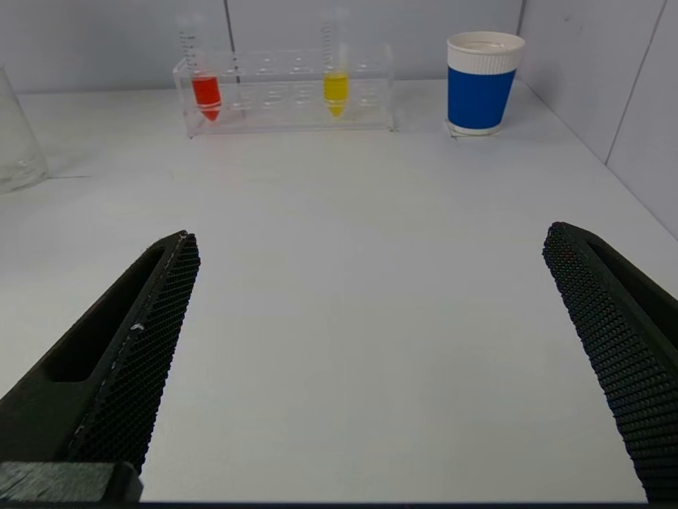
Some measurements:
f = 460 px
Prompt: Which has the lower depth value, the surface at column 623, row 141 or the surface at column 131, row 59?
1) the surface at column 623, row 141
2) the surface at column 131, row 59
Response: 1

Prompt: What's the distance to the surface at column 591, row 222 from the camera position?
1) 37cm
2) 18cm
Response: 1

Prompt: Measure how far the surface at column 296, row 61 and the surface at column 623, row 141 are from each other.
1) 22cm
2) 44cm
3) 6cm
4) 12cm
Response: 2

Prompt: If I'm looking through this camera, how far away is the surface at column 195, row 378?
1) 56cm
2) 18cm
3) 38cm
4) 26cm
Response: 4

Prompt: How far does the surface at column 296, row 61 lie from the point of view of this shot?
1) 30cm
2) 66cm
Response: 2

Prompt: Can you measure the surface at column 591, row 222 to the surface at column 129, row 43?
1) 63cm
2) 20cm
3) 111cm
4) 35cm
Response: 1

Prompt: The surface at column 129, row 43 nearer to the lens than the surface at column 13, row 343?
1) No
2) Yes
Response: 1

